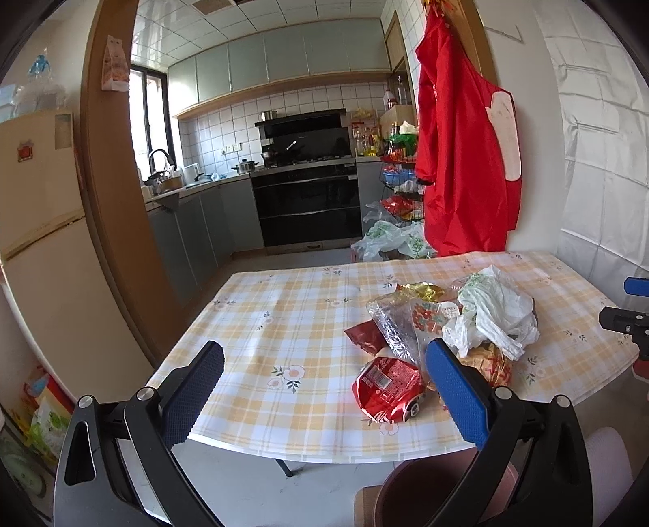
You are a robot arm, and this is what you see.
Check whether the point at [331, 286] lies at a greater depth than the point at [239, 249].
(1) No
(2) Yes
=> 1
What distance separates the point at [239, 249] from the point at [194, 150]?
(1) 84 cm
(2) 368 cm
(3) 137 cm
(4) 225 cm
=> 3
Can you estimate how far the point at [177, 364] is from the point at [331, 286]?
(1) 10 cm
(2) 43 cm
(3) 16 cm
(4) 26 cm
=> 2
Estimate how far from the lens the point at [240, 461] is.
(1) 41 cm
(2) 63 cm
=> 2
